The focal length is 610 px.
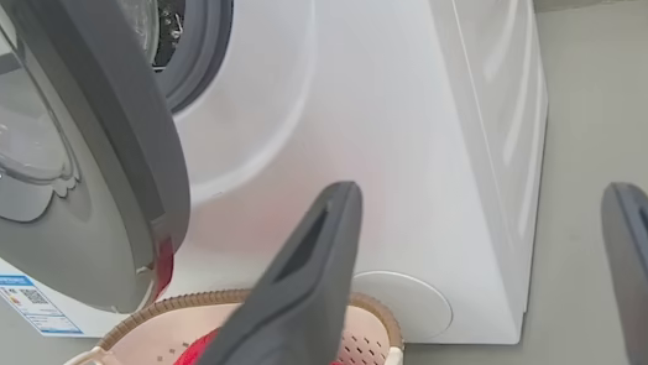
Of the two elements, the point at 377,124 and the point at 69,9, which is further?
the point at 377,124

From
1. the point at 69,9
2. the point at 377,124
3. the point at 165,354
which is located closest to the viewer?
the point at 69,9

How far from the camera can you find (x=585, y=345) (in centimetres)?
52.4

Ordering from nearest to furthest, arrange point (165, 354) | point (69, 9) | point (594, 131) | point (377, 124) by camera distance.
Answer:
point (69, 9), point (377, 124), point (165, 354), point (594, 131)

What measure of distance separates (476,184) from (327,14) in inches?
6.32

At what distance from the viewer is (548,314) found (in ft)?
1.848

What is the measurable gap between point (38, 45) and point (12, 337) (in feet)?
2.351

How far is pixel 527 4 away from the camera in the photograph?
25.65 inches

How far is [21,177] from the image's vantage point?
0.492 m

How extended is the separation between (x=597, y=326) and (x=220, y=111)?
38.0 cm

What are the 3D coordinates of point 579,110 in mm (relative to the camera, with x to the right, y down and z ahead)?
(355, -95, 790)

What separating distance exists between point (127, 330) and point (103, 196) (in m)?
0.299

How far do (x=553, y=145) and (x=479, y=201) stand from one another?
377 mm

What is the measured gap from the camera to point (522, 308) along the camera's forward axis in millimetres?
538

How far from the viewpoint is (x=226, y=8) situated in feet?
1.377

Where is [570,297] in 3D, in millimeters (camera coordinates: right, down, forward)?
(239, 116, 569)

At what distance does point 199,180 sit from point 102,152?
9.92 inches

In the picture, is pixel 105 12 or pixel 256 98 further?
pixel 256 98

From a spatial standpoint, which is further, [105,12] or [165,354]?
[165,354]

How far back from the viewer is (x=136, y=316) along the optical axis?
57.9 cm

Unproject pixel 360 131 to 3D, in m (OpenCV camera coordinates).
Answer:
(0.026, -0.034, 0.423)

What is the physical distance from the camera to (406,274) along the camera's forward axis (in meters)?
0.507

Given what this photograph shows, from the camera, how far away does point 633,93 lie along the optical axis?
0.773 m
